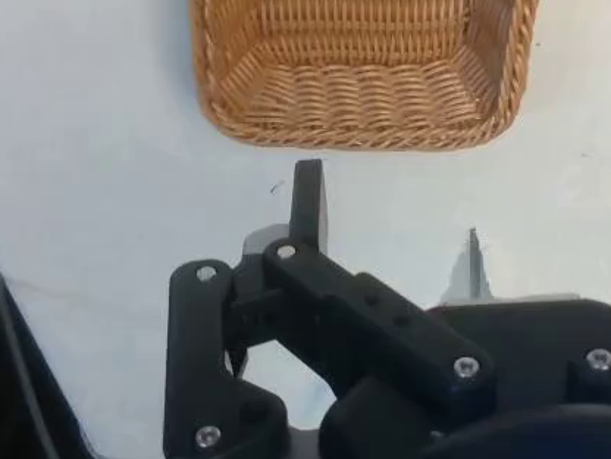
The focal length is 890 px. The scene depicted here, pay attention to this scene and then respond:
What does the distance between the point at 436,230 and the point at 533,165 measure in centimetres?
9.2

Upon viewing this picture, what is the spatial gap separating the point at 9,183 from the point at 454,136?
1.090ft

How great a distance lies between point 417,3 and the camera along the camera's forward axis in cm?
55.1

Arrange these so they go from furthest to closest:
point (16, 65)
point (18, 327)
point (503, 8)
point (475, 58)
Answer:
1. point (18, 327)
2. point (16, 65)
3. point (475, 58)
4. point (503, 8)

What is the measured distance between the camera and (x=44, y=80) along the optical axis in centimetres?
61.7

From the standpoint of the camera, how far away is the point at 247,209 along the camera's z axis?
0.687 meters

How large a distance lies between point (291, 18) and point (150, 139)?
0.146 metres

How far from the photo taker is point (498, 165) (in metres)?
0.649

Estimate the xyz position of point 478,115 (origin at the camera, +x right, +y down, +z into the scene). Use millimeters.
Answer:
(107, -70, 552)

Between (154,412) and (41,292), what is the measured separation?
7.15 inches

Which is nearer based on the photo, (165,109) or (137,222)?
(165,109)

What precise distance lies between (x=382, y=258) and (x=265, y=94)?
0.198m

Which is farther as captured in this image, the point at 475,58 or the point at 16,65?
the point at 16,65

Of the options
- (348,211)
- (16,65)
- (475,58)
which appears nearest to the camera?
(475,58)

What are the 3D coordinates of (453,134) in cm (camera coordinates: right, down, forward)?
(9.2, -5.9, 55.4)

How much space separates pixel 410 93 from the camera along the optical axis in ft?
1.889

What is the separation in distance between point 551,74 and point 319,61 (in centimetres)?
15.6

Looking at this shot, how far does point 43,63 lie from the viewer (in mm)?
608

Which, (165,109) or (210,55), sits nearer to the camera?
(210,55)

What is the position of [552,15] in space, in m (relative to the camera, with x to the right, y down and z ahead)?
(0.156, -0.135, 0.568)

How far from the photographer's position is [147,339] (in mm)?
794

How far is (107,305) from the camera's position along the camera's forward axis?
76.5 centimetres

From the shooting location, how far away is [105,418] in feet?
2.880
